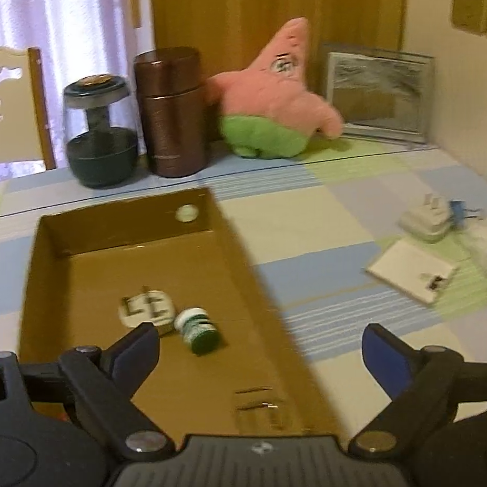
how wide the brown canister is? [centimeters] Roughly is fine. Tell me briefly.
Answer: I'd put it at 10 centimetres.
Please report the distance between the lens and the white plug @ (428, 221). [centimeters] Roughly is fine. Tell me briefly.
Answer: The camera is 46 centimetres from the white plug @ (428, 221).
